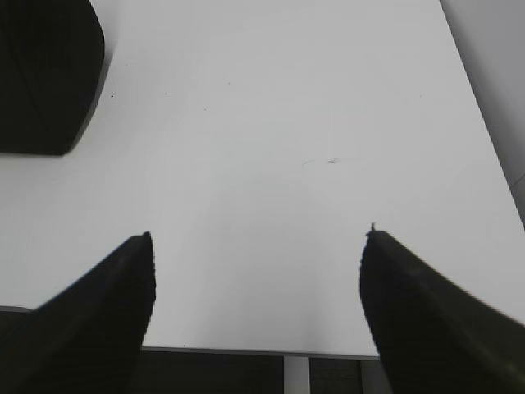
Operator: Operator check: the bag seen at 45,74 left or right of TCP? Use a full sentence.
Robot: To line up with the bag seen at 45,74, the gripper must shift left.
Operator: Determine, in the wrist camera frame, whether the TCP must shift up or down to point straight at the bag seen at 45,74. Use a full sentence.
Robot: Aiming the end effector at the bag seen at 45,74 requires, in the camera image, a move up.
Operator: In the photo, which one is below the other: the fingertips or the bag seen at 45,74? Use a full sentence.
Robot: In the photo, the fingertips are below the bag seen at 45,74.
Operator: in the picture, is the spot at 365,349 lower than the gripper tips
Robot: Yes.
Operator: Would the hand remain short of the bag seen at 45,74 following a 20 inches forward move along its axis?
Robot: No
